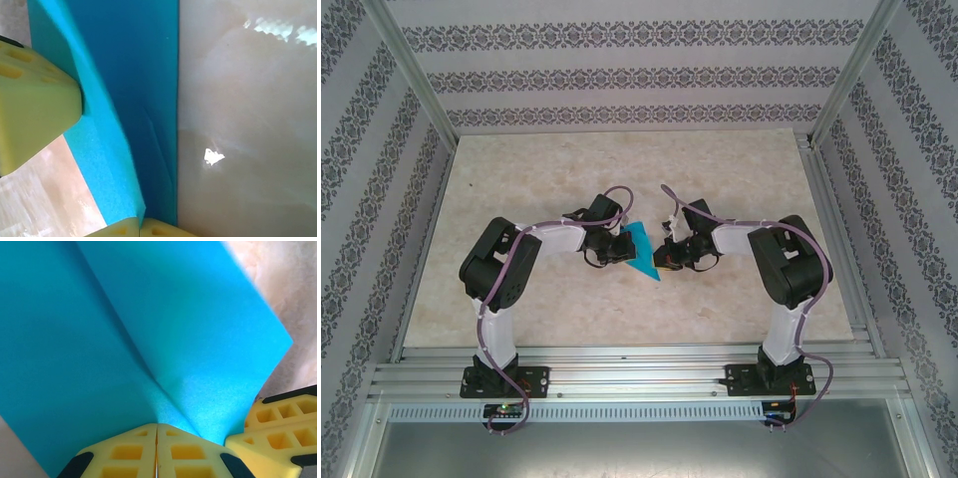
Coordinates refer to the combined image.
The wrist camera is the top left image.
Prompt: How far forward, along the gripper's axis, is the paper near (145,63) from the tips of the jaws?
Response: 1.1 centimetres

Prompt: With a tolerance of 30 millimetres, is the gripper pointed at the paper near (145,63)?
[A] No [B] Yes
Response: [A]

